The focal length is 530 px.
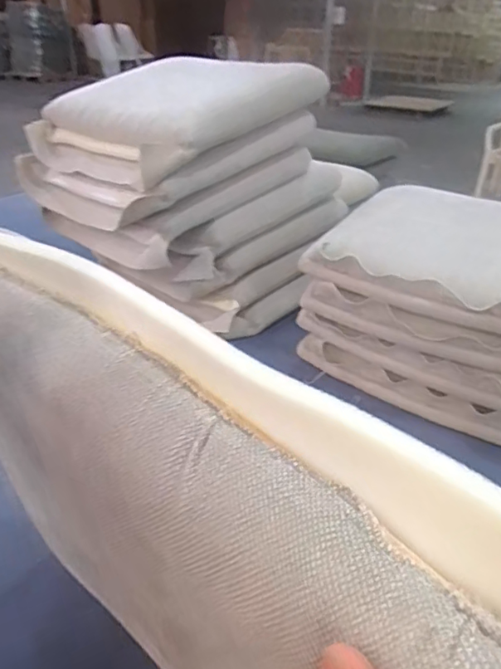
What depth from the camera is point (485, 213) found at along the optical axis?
2.951 feet

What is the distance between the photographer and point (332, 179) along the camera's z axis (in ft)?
3.800

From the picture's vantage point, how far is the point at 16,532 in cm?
63.9

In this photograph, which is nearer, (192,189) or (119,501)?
(119,501)

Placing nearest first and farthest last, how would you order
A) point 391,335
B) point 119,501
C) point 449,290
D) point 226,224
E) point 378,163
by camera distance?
1. point 119,501
2. point 449,290
3. point 391,335
4. point 226,224
5. point 378,163

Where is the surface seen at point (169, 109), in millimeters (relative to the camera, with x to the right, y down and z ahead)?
(-185, -514, 1224)

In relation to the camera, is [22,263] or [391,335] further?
[391,335]

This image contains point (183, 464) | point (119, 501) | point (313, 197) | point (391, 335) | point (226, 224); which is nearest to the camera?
point (183, 464)

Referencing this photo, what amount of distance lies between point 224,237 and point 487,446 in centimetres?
55.6

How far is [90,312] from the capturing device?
0.284 meters

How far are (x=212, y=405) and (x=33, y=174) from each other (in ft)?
3.527

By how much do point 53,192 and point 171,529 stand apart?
39.82 inches

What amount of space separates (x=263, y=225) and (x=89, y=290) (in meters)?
0.794

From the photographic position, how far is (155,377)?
9.61 inches

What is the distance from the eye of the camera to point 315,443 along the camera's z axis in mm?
197

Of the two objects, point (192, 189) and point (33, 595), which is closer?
point (33, 595)

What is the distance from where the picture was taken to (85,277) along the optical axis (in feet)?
0.916

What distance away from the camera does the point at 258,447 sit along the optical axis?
8.23 inches

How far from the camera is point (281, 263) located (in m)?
1.085

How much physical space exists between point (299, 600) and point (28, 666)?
1.574 ft

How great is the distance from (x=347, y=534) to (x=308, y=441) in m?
0.035

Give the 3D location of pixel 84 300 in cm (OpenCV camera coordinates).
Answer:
(-8.9, -1.8, 28.6)

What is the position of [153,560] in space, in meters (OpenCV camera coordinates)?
(-0.046, 0.107, 0.253)
